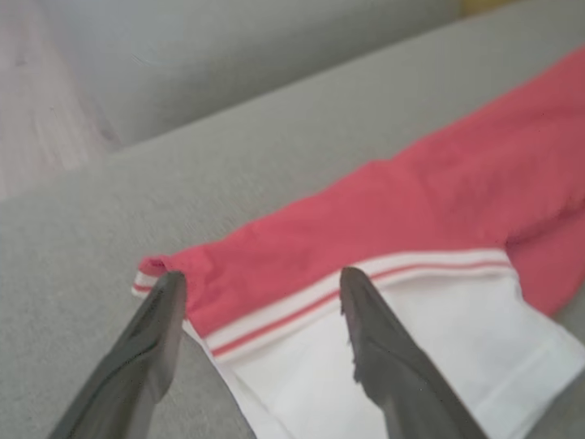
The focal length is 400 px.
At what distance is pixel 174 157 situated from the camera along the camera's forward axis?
0.32 metres

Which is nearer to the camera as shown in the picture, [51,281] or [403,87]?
[51,281]

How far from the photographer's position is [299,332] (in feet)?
0.64

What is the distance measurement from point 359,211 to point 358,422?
113 mm

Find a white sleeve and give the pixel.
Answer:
(432, 342)

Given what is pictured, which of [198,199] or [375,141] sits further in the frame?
[375,141]

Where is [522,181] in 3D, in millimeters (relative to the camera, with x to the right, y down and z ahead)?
(141, -23, 254)

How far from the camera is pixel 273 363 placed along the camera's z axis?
0.609 feet

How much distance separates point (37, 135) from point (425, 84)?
940 mm

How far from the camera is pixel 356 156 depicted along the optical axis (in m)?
0.30

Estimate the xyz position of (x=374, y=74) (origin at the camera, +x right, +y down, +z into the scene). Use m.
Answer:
(0.077, -0.137, 0.391)

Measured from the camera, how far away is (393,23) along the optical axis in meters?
0.61

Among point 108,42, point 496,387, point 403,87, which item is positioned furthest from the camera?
point 108,42

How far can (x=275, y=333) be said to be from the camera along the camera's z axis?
191 millimetres

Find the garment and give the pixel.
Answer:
(471, 180)

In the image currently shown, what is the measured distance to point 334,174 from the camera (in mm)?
285

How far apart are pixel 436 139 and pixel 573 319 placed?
14.3 centimetres

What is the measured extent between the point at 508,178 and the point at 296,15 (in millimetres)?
409

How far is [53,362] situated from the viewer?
0.647 feet
